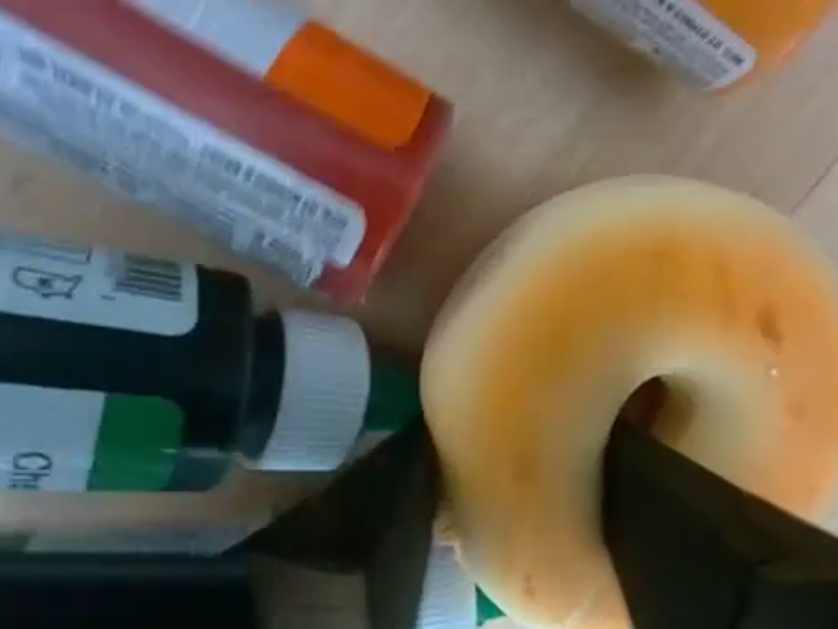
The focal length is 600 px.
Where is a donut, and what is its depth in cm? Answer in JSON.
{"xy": [655, 331], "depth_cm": 8.5}
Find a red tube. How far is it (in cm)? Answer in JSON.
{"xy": [182, 103], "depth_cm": 7.2}
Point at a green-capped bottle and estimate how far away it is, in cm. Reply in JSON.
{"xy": [52, 369], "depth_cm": 7.8}
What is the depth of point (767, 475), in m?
0.097
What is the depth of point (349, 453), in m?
0.098
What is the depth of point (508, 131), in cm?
11.2
